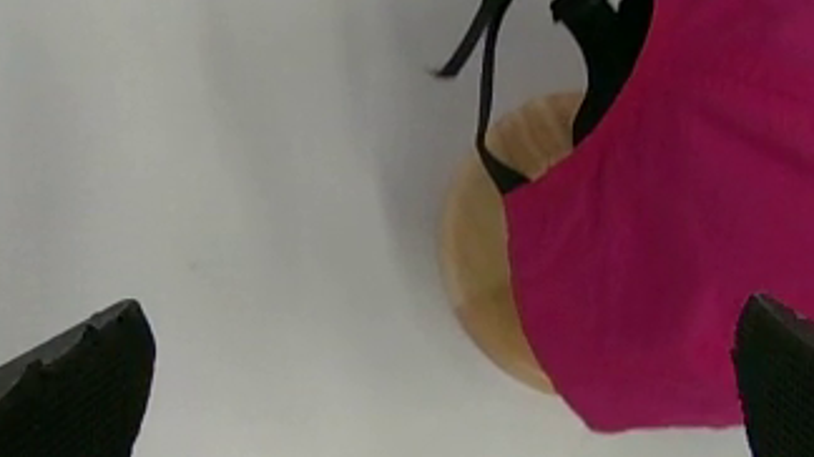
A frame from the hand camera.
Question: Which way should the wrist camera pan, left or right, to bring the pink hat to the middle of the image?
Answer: Right

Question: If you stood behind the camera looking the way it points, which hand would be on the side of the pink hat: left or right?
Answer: Right

